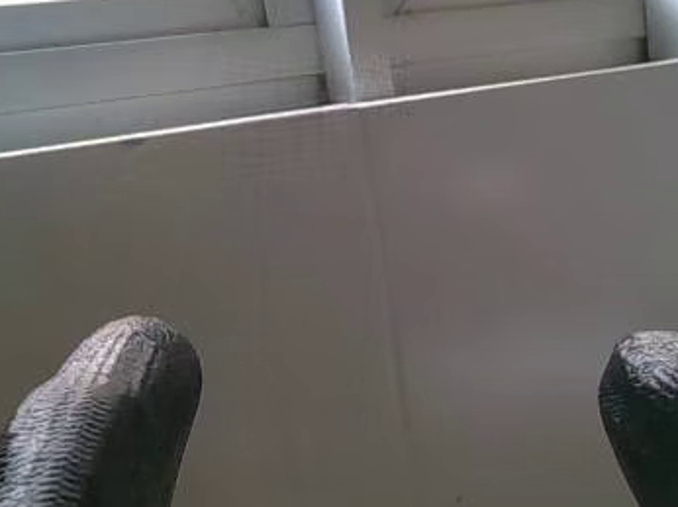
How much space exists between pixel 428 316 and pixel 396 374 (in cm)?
2.5

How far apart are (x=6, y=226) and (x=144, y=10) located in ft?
0.44

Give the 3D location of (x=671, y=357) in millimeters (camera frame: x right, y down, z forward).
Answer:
(37, 11, 87)

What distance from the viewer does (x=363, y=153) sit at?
27.8 cm

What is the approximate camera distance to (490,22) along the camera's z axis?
39.5 centimetres

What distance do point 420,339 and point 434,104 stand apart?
0.09 metres

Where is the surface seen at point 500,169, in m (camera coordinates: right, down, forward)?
(0.061, -0.032, 0.302)

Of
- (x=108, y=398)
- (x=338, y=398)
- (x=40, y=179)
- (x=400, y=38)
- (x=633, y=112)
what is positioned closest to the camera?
(x=108, y=398)

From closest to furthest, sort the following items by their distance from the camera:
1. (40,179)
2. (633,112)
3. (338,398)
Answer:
(40,179) → (338,398) → (633,112)

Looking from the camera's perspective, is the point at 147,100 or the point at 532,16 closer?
the point at 147,100

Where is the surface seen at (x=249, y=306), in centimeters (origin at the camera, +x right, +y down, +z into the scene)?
(-3.0, 1.8, 26.7)

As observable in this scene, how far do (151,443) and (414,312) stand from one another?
216 mm

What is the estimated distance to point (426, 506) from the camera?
1.006ft

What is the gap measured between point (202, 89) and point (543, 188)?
147 millimetres

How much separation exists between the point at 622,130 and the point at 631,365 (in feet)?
0.84

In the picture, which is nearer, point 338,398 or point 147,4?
point 338,398

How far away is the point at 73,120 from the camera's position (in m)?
0.32

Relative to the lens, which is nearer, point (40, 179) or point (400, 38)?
point (40, 179)

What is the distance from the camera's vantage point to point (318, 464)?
0.935ft

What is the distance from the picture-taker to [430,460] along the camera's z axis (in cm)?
30.5

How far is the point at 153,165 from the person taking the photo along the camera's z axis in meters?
0.25

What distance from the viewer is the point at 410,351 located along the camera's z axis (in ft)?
0.97

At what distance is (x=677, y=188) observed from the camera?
0.34 meters
